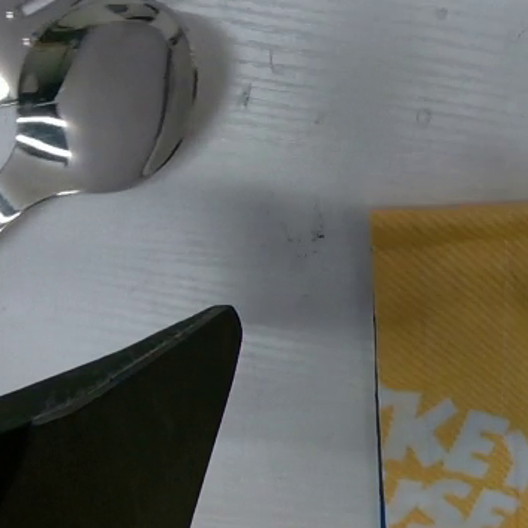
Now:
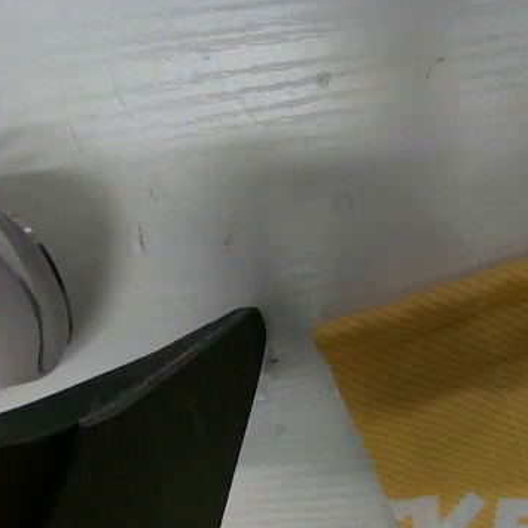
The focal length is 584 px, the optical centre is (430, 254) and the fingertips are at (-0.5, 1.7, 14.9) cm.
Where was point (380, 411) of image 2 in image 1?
[399, 301]
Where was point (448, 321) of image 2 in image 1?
[479, 237]
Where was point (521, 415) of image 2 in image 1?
[511, 338]
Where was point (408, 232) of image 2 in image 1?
[469, 155]
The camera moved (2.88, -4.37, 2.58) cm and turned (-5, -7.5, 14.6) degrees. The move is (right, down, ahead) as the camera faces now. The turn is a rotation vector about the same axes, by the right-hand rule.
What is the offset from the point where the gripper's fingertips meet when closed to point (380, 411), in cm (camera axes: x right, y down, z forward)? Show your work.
Match in image 1: (399, 301)
Lens distortion: small
With the camera's turn undone = (399, 301) rotated by (5, 7.5, -14.6) degrees = (481, 247)
Shift in y = 247 - 411 = -164 px
Pixels from centre = 247 - 254 = -7 px
Depth = (focal length * move down - pixels from centre * move ahead) / shift = (584 * (-4.37) - (-7) * 2.58) / (-164) = (-2552.08 - (-18.06)) / (-164) = -2534.02 / (-164) = 15.5 cm
Right of the camera = (x - centre x) * depth / focal length = (380 - 430) * 15.5 / 584 = -1.3 cm
Down from the camera = (y - centre y) * depth / focal length = (411 - 254) * 15.5 / 584 = 4.2 cm
Offset = (right, down, depth) - fingertips = (-1.3, 4.2, 15.5) - (-0.5, 1.7, 14.9) = (-0.8, 2.5, 0.6) cm
Between the fingers? no
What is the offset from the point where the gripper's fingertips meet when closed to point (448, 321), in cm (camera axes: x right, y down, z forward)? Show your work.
Match in image 1: (479, 237)
Lens distortion: small
With the camera's turn undone = (479, 237) rotated by (5, 7.5, -14.6) degrees = (544, 163)
Shift in y = 163 - 321 = -158 px
Pixels from centre = 163 - 254 = -91 px
Depth = (focal length * move down - pixels from centre * move ahead) / shift = (584 * (-4.37) - (-91) * 2.58) / (-158) = (-2552.08 - (-234.78)) / (-158) = -2317.3 / (-158) = 14.7 cm
Right of the camera = (x - centre x) * depth / focal length = (448 - 430) * 14.7 / 584 = 0.5 cm
Down from the camera = (y - centre y) * depth / focal length = (321 - 254) * 14.7 / 584 = 1.7 cm
Offset = (right, down, depth) - fingertips = (0.5, 1.7, 14.7) - (-0.5, 1.7, 14.9) = (1.0, 0.0, -0.2) cm
Between the fingers? yes
